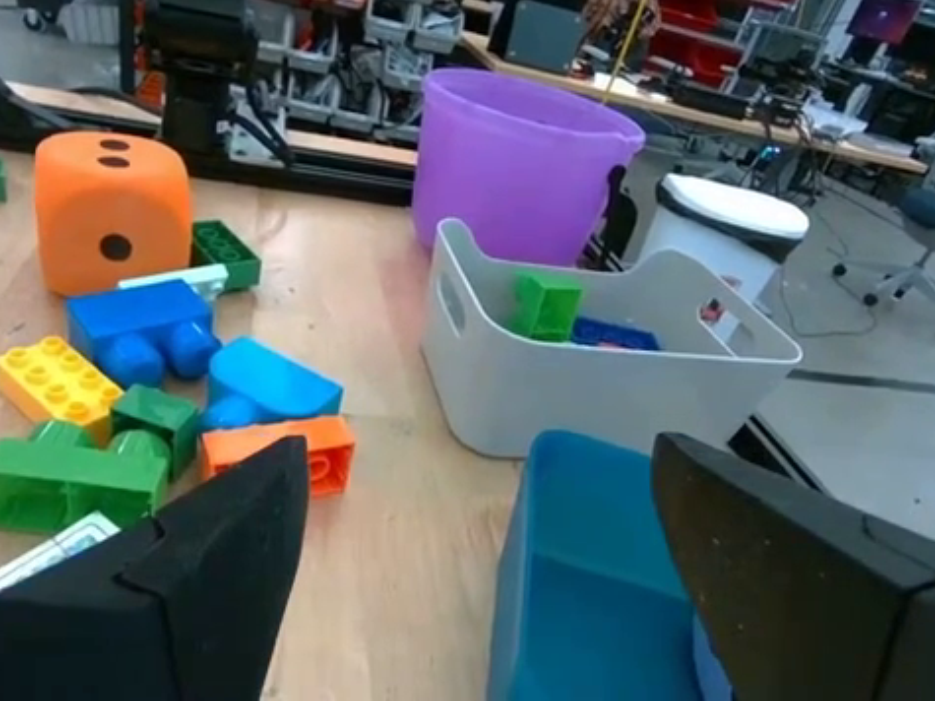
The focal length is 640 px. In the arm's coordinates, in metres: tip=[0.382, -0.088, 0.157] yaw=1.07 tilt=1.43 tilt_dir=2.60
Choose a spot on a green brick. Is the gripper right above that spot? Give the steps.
Green brick: pixel (219, 247)
Going straight down, the gripper lands: below the image
Offset right in the image: about -0.122 m
Offset up in the image: about 0.316 m
Image right, in the arm's axes = (cos(yaw), sin(yaw)) = (cos(1.07), sin(1.07)) = (0.480, 0.877)
Image up, in the arm's axes = (-sin(yaw), cos(yaw)) = (-0.877, 0.480)
Move = offset right * image right + offset up * image up = -0.122 * (0.480, 0.877) + 0.316 * (-0.877, 0.480) = (-0.336, 0.045) m
New position = tip + move = (0.382, -0.088) + (-0.336, 0.045) = (0.046, -0.043) m
Distance to move = sqrt((-0.336)^2 + 0.045^2) = 0.339 m
Lined up (within 0.02 m)? 0.339 >= 0.02, so no
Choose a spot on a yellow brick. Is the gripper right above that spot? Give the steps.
Yellow brick: pixel (52, 382)
Going straight down, the gripper lands: below the image
Offset right in the image: about -0.154 m
Offset up in the image: about 0.158 m
Image right, in the arm's axes = (cos(yaw), sin(yaw)) = (cos(1.07), sin(1.07)) = (0.480, 0.877)
Image up, in the arm's axes = (-sin(yaw), cos(yaw)) = (-0.877, 0.480)
Move = offset right * image right + offset up * image up = -0.154 * (0.480, 0.877) + 0.158 * (-0.877, 0.480) = (-0.212, -0.059) m
New position = tip + move = (0.382, -0.088) + (-0.212, -0.059) = (0.170, -0.147) m
Distance to move = sqrt((-0.212)^2 + (-0.059)^2) = 0.220 m
Lined up (within 0.02 m)? 0.220 >= 0.02, so no
